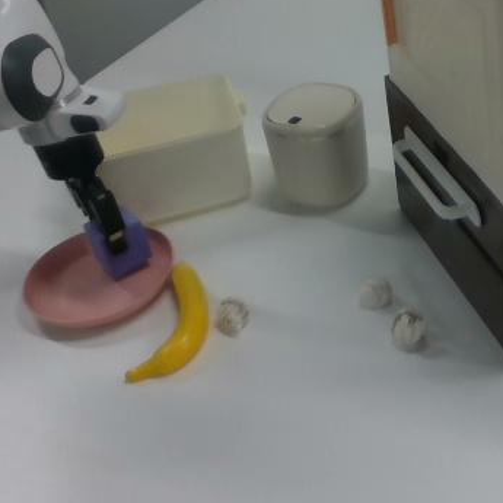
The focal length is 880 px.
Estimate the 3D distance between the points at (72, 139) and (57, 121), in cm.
5.3
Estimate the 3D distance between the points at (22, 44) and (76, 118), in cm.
11.8
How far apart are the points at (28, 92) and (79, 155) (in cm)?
15.7
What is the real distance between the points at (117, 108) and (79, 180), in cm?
10.6
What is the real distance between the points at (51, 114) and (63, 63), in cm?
6.4
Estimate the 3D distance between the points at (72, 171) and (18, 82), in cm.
18.1
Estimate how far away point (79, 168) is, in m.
1.086
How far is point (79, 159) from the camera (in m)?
1.082
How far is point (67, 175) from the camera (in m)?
1.086
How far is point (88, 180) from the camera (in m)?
1.096
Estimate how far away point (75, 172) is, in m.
1.085
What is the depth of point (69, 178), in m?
1.088
